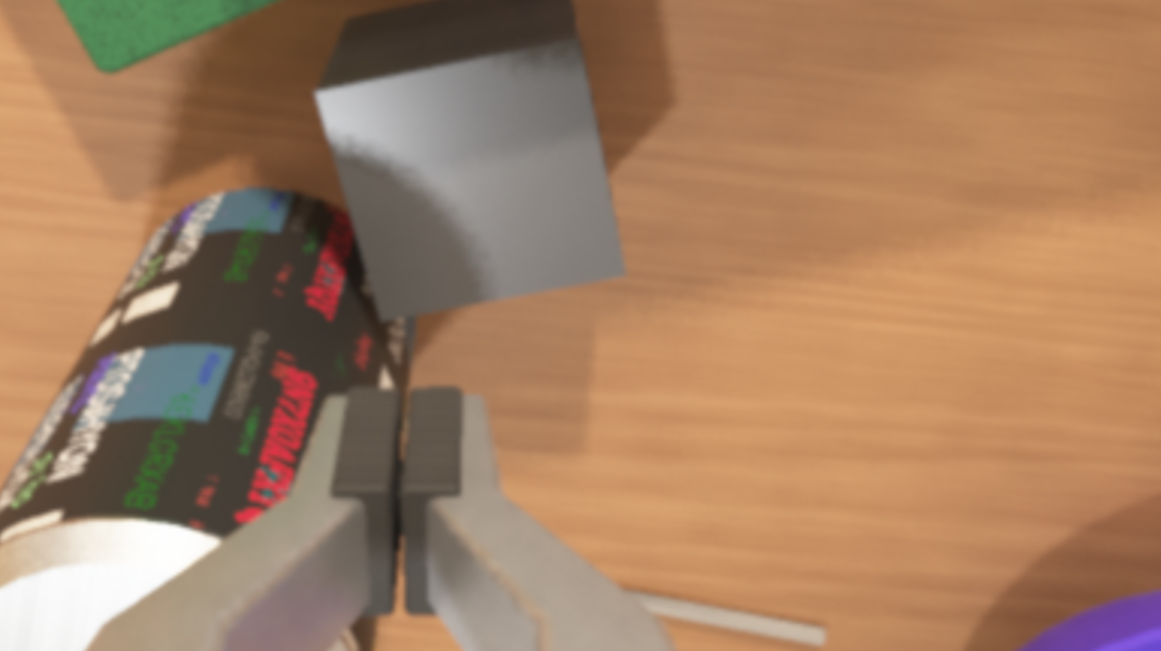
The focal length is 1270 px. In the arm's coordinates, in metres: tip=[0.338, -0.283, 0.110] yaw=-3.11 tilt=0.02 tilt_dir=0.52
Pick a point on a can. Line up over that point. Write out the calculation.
Can: at (167, 456)
Where the gripper would land: (438, 196)
Gap right in the image ≈ -0.038 m
Gap up in the image ≈ -0.017 m
Image right, in the arm's axes = (cos(yaw), sin(yaw)) = (cos(-3.11), sin(-3.11)) = (-1.000, -0.032)
Image up, in the arm's axes = (-sin(yaw), cos(yaw)) = (0.032, -1.000)
Move = gap right × image right + gap up × image up = -0.038 × (-1.000, -0.032) + (-0.017) × (0.032, -1.000) = (0.037, 0.018) m
Goal = tip + move = (0.338, -0.283) + (0.037, 0.018) = (0.375, -0.265) m
Length of the move = √(0.037² + 0.018²) = 0.041 m
Lined up already (within 0.02 m)? 0.041 ≥ 0.02, so no
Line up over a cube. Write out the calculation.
Cube: at (471, 149)
Where the gripper would land: (438, 196)
Gap right in the image ≈ 0.006 m
Gap up in the image ≈ 0.009 m
Image right, in the arm's axes = (cos(yaw), sin(yaw)) = (cos(-3.11), sin(-3.11)) = (-1.000, -0.032)
Image up, in the arm's axes = (-sin(yaw), cos(yaw)) = (0.032, -1.000)
Move = gap right × image right + gap up × image up = 0.006 × (-1.000, -0.032) + 0.009 × (0.032, -1.000) = (-0.006, -0.009) m
Goal = tip + move = (0.338, -0.283) + (-0.006, -0.009) = (0.332, -0.292) m
Length of the move = √((-0.006)² + (-0.009)²) = 0.011 m
Lined up already (within 0.02 m)? 0.011 < 0.02, so yes
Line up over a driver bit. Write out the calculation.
Driver bit: at (731, 619)
Where the gripper would land: (438, 196)
Gap right in the image ≈ 0.069 m
Gap up in the image ≈ -0.137 m
Image right, in the arm's axes = (cos(yaw), sin(yaw)) = (cos(-3.11), sin(-3.11)) = (-1.000, -0.032)
Image up, in the arm's axes = (-sin(yaw), cos(yaw)) = (0.032, -1.000)
Move = gap right × image right + gap up × image up = 0.069 × (-1.000, -0.032) + (-0.137) × (0.032, -1.000) = (-0.073, 0.135) m
Goal = tip + move = (0.338, -0.283) + (-0.073, 0.135) = (0.265, -0.148) m
Length of the move = √((-0.073)² + 0.135²) = 0.153 m
Lined up already (within 0.02 m)? 0.153 ≥ 0.02, so no
